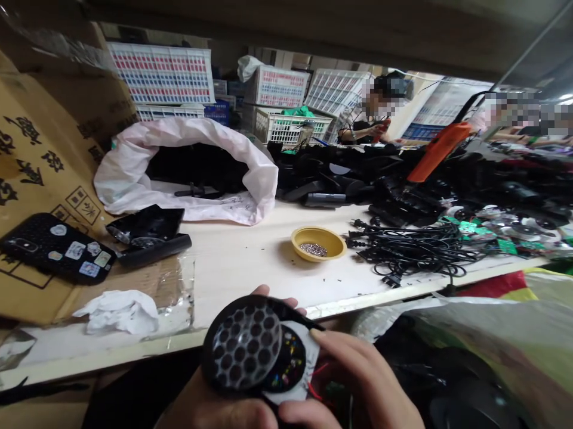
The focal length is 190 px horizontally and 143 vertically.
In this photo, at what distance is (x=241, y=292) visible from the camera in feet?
1.02

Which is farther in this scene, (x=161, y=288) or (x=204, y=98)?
(x=204, y=98)

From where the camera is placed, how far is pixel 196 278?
1.026 feet

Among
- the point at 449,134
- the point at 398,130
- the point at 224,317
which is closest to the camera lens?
the point at 224,317

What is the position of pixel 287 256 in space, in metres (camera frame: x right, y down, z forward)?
(0.000, 0.116, 0.399)

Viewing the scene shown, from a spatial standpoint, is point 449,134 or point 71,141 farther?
point 449,134

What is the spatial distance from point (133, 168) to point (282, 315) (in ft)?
1.38

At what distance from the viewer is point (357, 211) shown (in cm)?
62.4

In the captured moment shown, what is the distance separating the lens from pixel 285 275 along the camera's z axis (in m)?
0.36

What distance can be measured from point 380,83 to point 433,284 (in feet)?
4.80

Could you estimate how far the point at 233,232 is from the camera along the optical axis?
428 mm

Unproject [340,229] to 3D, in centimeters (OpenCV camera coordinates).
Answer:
(13.4, 5.0, 51.1)

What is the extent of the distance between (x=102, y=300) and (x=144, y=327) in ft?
0.25

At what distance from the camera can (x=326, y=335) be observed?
15.8 centimetres

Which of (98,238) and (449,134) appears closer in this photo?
(98,238)

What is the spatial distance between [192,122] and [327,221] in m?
0.43

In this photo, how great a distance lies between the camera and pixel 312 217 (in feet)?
1.79

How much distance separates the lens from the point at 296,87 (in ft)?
6.75

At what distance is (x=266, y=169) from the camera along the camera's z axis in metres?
0.42

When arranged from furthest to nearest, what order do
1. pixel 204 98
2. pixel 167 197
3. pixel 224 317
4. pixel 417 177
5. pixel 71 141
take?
pixel 204 98 > pixel 417 177 > pixel 167 197 > pixel 71 141 > pixel 224 317

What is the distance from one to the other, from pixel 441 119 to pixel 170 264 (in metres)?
2.96

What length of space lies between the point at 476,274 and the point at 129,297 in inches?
25.88

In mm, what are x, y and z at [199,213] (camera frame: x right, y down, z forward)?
(-212, -2, 433)
